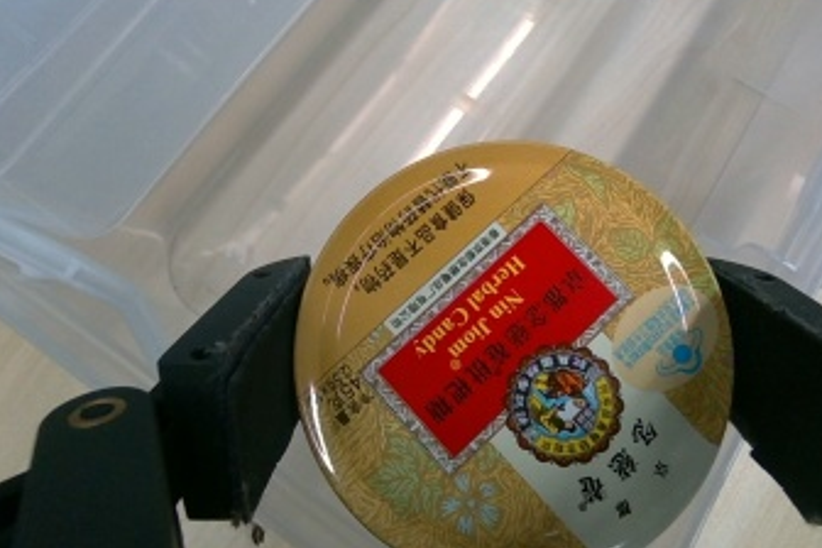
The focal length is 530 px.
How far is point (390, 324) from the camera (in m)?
0.079
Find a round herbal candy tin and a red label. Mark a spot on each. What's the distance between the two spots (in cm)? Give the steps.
Round herbal candy tin: pixel (512, 341), depth ≈ 7.9 cm
Red label: pixel (532, 304), depth ≈ 8.0 cm
Difference across the image ≈ 0.6 cm
Depth difference = 8.0 − 7.9 = 0.1 cm
Total distance = √(difference across the image² + depth difference²) = √(0.6² + 0.1²) = 0.6 cm
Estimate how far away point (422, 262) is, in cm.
8.0
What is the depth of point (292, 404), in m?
0.085
